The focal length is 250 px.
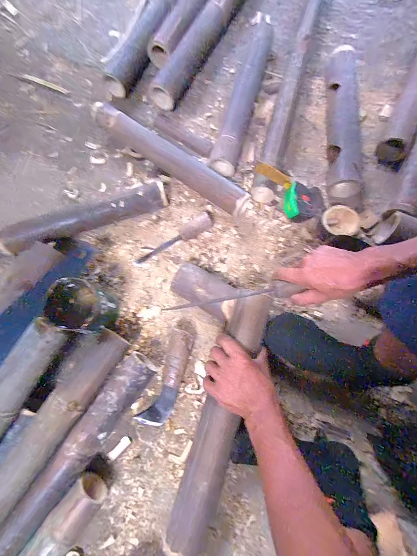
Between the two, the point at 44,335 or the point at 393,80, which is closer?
the point at 44,335

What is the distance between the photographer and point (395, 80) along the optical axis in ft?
2.345

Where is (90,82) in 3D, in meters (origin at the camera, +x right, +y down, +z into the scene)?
(-0.354, -0.589, 0.753)

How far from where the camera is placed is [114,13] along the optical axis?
0.813 meters

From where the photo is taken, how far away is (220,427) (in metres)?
0.502

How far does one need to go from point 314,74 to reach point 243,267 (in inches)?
24.26

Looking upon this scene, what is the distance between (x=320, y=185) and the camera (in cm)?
64.5

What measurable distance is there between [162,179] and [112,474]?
2.153 feet

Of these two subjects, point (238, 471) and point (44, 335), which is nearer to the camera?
point (44, 335)

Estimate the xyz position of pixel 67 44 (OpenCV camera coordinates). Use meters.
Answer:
(-0.447, -0.740, 0.792)

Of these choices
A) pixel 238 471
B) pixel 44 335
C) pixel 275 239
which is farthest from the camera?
pixel 275 239

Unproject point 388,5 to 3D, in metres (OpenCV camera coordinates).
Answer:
(0.576, -0.873, 0.801)

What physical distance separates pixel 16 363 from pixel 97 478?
258mm

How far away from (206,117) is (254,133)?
0.490 ft

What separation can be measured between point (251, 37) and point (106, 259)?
75.9cm

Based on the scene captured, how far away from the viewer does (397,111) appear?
69.5 centimetres

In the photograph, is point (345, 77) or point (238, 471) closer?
point (238, 471)

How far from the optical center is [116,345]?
50.9 cm

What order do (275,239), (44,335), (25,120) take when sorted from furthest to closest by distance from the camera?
(25,120)
(275,239)
(44,335)

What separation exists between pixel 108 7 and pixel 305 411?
1.314 meters

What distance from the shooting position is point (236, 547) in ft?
1.481

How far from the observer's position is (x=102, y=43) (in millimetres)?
789

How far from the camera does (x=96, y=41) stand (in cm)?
79.3
